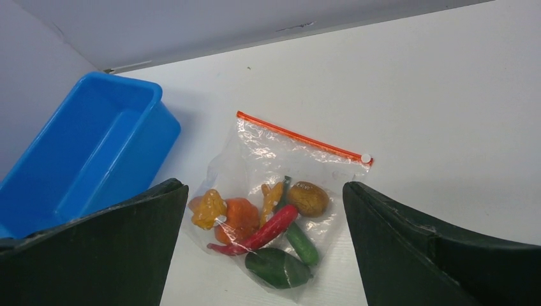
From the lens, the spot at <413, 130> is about 45.7 centimeters away.
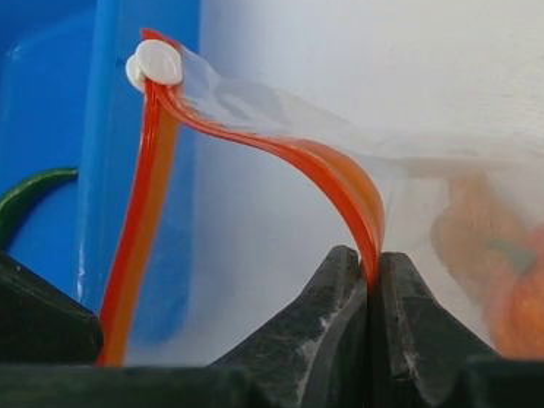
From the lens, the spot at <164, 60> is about 19.9 centimeters away.
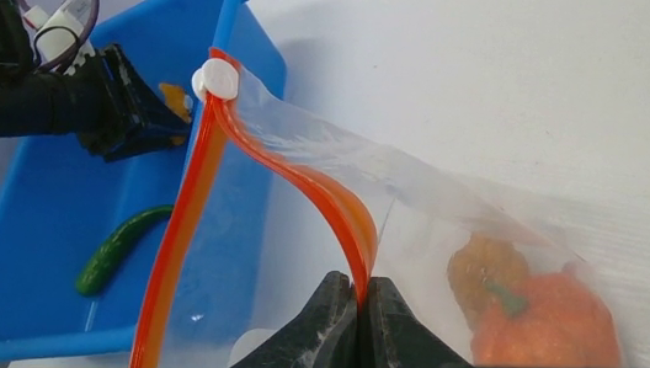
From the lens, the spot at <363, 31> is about 59.0 centimeters away.
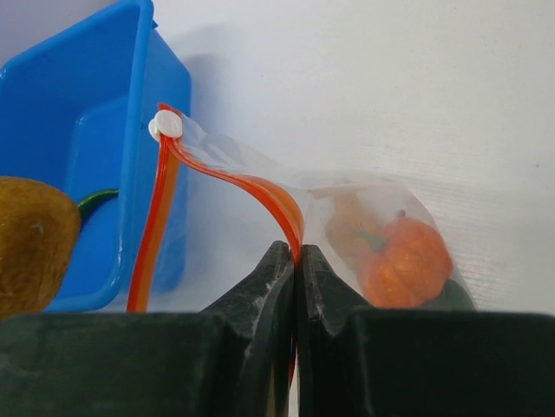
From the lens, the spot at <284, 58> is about 50.4 centimeters away.
